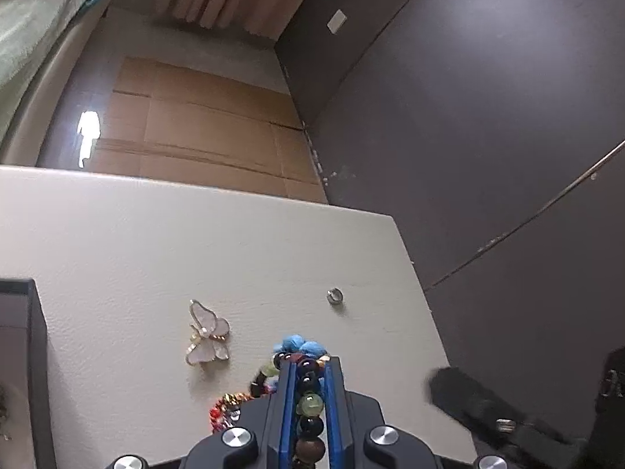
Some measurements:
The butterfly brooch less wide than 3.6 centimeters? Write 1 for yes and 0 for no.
1
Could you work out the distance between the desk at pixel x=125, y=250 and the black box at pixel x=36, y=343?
~10.2 centimeters
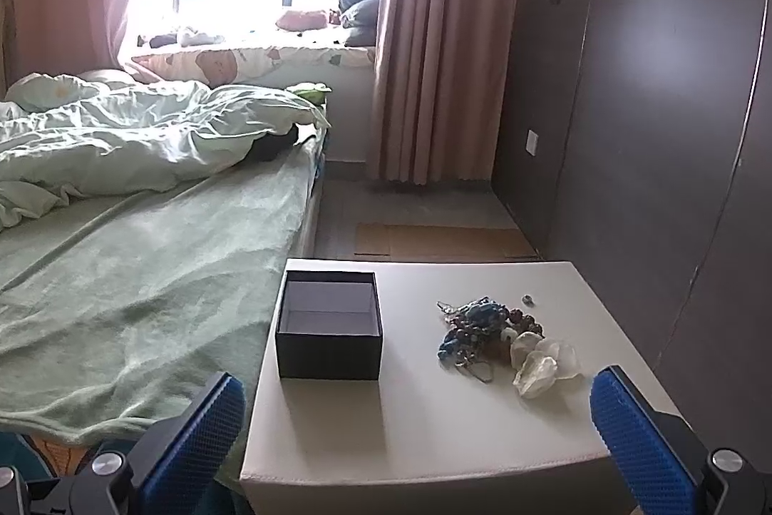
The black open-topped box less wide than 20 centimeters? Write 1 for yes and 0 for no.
1
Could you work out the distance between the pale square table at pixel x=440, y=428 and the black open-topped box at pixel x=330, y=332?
~14.0 centimeters
